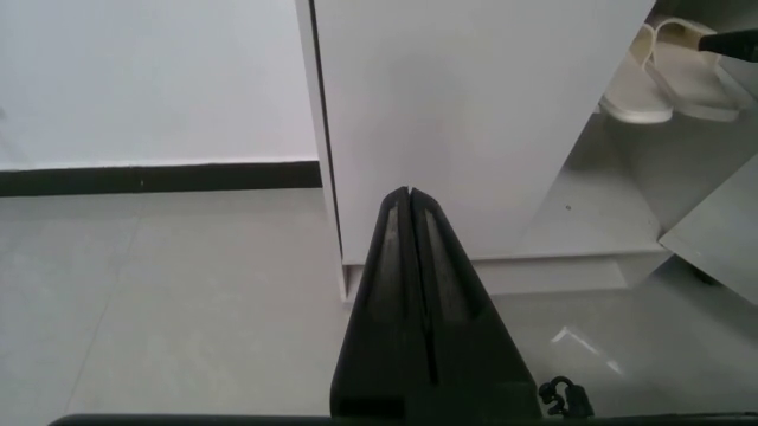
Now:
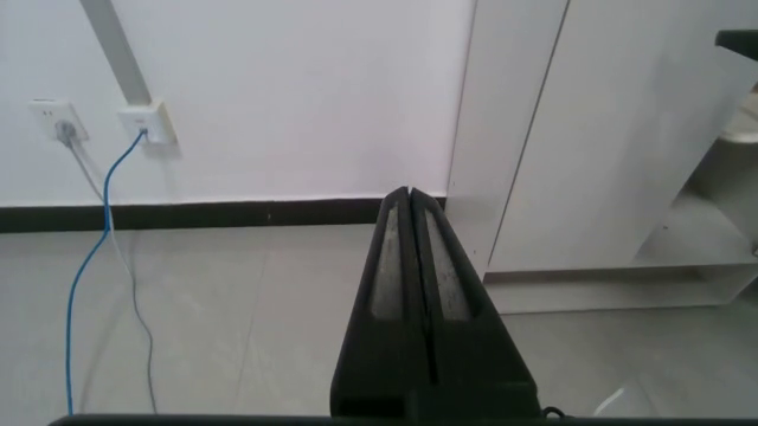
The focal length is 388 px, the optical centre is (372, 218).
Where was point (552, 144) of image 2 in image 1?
[354, 126]
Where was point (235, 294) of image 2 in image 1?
[88, 272]
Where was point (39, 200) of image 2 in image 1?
out of view
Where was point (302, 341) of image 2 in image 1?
[152, 327]
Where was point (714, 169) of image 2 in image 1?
[636, 139]
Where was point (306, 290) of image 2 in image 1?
[167, 268]
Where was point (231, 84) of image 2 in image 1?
[25, 29]
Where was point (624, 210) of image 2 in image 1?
[487, 199]
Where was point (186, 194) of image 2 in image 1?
[31, 159]
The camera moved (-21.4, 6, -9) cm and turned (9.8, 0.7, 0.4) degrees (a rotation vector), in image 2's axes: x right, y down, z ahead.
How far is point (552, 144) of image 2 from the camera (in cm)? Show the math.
Same point in image 1: (354, 126)
Lens distortion: small
Without the rotation = (354, 126) rotated by (-9.8, -0.7, -0.4) degrees = (349, 194)
Parallax in x = 349 - 552 = -203 px
Pixels from centre = 349 - 372 = -23 px
Depth = (focal length * move right - pixels from centre * move ahead) / parallax = (388 * (-21.4) - (-23) * (-9)) / (-203) = (-8303.2 - 207) / (-203) = -8510.2 / (-203) = 41.9 cm
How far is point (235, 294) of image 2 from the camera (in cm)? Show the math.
Same point in image 1: (88, 272)
Lens distortion: small
Without the rotation = (88, 272) rotated by (-9.8, -0.7, -0.4) degrees = (70, 345)
Parallax in x = 70 - 235 = -165 px
Pixels from centre = 70 - 372 = -302 px
Depth = (focal length * move right - pixels from centre * move ahead) / parallax = (388 * (-21.4) - (-302) * (-9)) / (-165) = (-8303.2 - 2718) / (-165) = -11021.2 / (-165) = 66.8 cm
